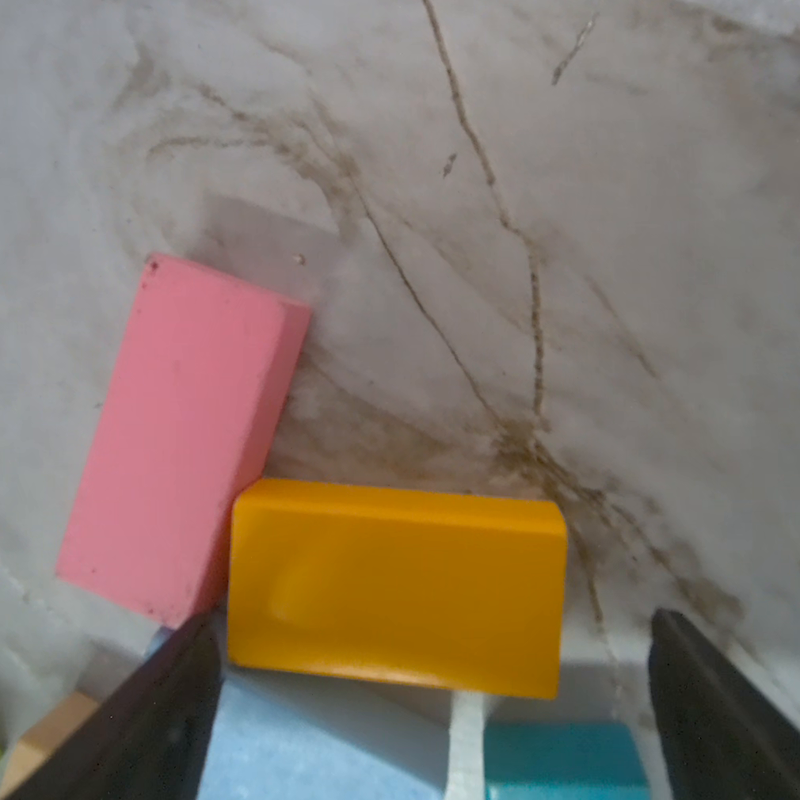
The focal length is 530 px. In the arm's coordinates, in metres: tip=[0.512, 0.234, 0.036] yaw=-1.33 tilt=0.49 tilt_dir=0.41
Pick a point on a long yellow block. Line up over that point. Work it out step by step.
Long yellow block: pixel (409, 587)
Where the gripper would land: (440, 643)
Gap right in the picture ≈ -0.006 m
Gap up in the picture ≈ 0.010 m
Picture right, in the arm's axes = (cos(yaw), sin(yaw)) = (cos(-1.33), sin(-1.33)) = (0.238, -0.971)
Picture up, in the arm's axes = (-sin(yaw), cos(yaw)) = (0.971, 0.238)
Move = gap right * picture right + gap up * picture up = -0.006 * (0.238, -0.971) + 0.010 * (0.971, 0.238) = (0.008, 0.008) m
Target = tip + move = (0.512, 0.234) + (0.008, 0.008) = (0.520, 0.242) m
Length of the move = sqrt(0.008^2 + 0.008^2) = 0.011 m
Lined up before the move (within 0.02 m)? 0.011 < 0.02, so yes
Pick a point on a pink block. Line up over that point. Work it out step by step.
Pink block: pixel (213, 336)
Where the gripper would land: (440, 643)
Gap right in the picture ≈ -0.041 m
Gap up in the picture ≈ 0.051 m
Picture right, in the arm's axes = (cos(yaw), sin(yaw)) = (cos(-1.33), sin(-1.33)) = (0.238, -0.971)
Picture up, in the arm's axes = (-sin(yaw), cos(yaw)) = (0.971, 0.238)
Move = gap right * picture right + gap up * picture up = -0.041 * (0.238, -0.971) + 0.051 * (0.971, 0.238) = (0.040, 0.052) m
Target = tip + move = (0.512, 0.234) + (0.040, 0.052) = (0.552, 0.286) m
Length of the move = sqrt(0.040^2 + 0.052^2) = 0.066 m
Lined up before the move (within 0.02 m)? 0.066 >= 0.02, so no
